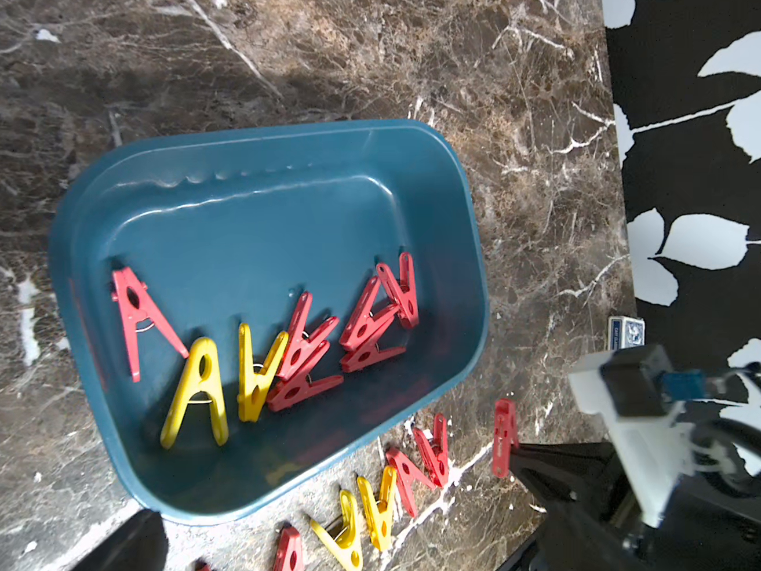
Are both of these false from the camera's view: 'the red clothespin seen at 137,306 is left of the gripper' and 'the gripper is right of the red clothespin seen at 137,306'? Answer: No
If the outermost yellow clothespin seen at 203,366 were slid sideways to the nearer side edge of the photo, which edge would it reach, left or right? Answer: Left
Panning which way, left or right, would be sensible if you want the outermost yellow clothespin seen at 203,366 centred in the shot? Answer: Left
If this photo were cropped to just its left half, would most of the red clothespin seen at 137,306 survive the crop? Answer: Yes
